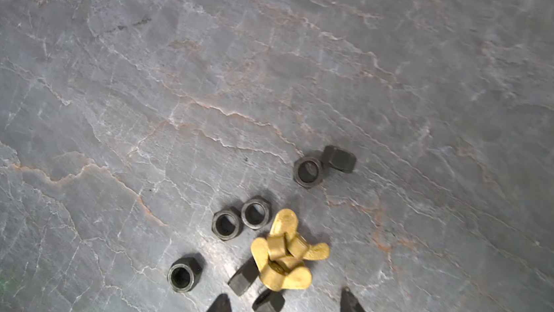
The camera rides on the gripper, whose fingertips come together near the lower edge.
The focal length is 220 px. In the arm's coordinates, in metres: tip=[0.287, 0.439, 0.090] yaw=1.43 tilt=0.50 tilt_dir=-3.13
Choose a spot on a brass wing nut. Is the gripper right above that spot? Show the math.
Brass wing nut: at (280, 252)
Where the gripper would land: (294, 261)
Error right in the image ≈ -0.009 m
Error up in the image ≈ 0.009 m
Image right, in the arm's axes = (cos(yaw), sin(yaw)) = (cos(1.43), sin(1.43)) = (0.140, 0.990)
Image up, in the arm's axes = (-sin(yaw), cos(yaw)) = (-0.990, 0.140)
Move = error right × image right + error up × image up = -0.009 × (0.140, 0.990) + 0.009 × (-0.990, 0.140) = (-0.010, -0.008) m
Target = tip + move = (0.287, 0.439) + (-0.010, -0.008) = (0.277, 0.431) m
Distance to move = √((-0.010)² + (-0.008)²) = 0.013 m
Lined up (within 0.02 m)? 0.013 < 0.02, so yes
